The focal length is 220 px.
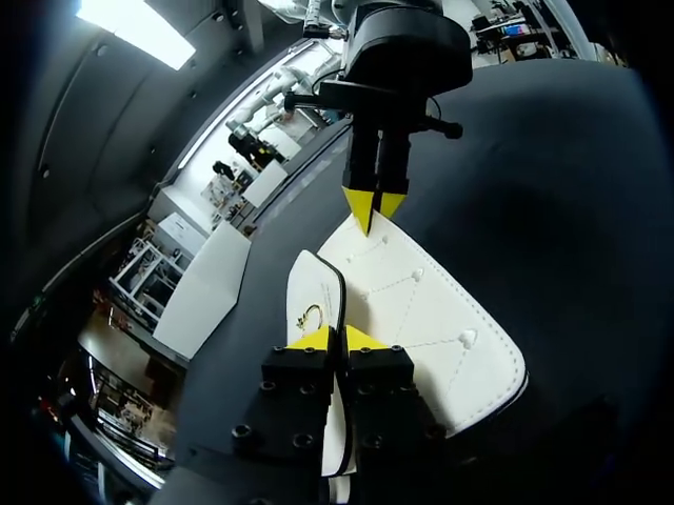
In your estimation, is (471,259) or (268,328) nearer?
(471,259)

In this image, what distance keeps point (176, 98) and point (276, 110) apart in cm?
331.0

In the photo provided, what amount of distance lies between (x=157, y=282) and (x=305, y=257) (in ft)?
13.85

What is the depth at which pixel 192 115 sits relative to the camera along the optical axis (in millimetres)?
3668

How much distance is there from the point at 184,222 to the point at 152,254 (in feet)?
4.58

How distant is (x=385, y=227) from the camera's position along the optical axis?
0.554 feet

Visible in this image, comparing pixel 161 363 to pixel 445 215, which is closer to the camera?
pixel 445 215

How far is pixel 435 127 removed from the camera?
0.16 metres

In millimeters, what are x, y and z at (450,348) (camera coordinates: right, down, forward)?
(50, 43, 82)

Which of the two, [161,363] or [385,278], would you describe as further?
[161,363]

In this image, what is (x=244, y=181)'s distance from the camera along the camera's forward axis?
4.89 meters

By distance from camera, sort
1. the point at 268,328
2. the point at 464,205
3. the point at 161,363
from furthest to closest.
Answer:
the point at 161,363 > the point at 268,328 > the point at 464,205

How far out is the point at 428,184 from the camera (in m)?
0.27

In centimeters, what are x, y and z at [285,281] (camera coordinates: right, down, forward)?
(-9.0, 5.4, 38.5)

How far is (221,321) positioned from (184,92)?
542.1 cm

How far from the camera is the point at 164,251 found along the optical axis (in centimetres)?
356.7

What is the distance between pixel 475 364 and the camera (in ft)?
0.22

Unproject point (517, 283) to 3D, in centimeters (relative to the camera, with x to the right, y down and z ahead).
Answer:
(12.8, 2.3, 11.8)

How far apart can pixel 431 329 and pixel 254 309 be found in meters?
0.38

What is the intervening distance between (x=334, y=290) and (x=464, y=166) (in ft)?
0.74

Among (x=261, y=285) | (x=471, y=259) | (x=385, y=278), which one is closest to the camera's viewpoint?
(x=385, y=278)

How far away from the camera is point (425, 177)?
0.28 metres

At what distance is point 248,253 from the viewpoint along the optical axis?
2.486 ft
